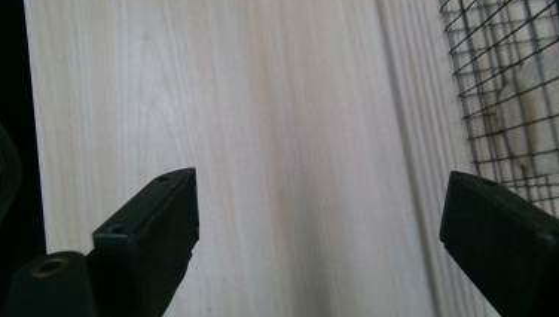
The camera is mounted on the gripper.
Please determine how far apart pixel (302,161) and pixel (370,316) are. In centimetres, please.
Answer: 9.3
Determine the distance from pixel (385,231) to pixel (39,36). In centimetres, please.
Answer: 23.2
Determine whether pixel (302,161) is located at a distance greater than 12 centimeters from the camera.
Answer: Yes.
